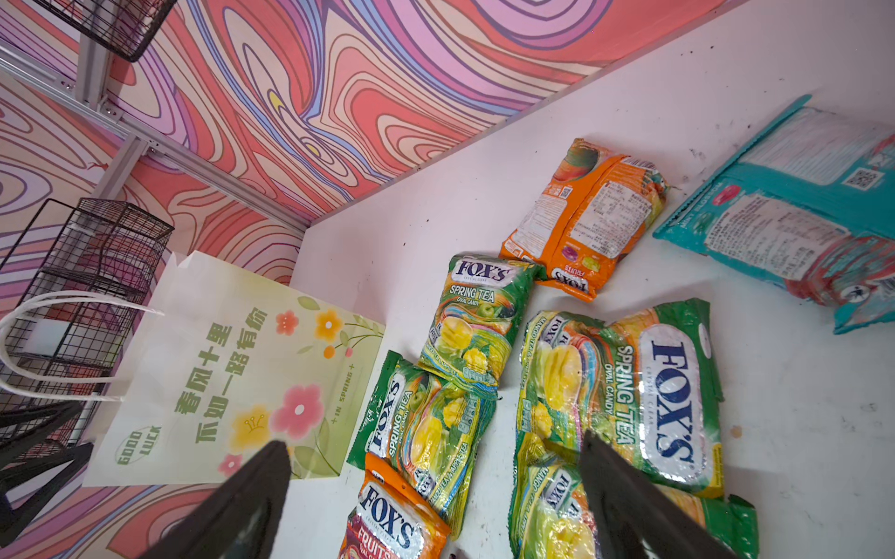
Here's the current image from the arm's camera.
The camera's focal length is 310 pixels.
Question: Applying a synthetic depth-of-field filter focused right near the lens, which would lose less detail, the teal packet at column 790, row 214 or the green packet at column 424, row 424?
(1) the green packet
(2) the teal packet
Answer: 2

Question: In standard pixel coordinates, does the green packet at column 424, row 424 have a smaller x-coordinate than the teal packet at column 790, row 214?
(1) no
(2) yes
Answer: 2

Question: If the orange packet at column 601, row 202 is the target, is a leftward correction in the camera view the wrong move?
(1) yes
(2) no
Answer: 1

Question: Where would the orange packet at column 601, row 202 land, top or bottom, once the image is given a quarter-turn counterclockwise?
(1) top
(2) bottom
Answer: 1

Question: Suppose a detector swapped the horizontal pixel positions of the green packet at column 424, row 424 and the teal packet at column 790, row 214, with x growing rightward. Would the x-value it gives the teal packet at column 790, row 214 be too large or too small?
(1) too small
(2) too large
Answer: 1

Question: If a cord tied at the lens exactly reached the green packet at column 424, row 424, would it be too short for the teal packet at column 790, row 214?
(1) no
(2) yes
Answer: 1

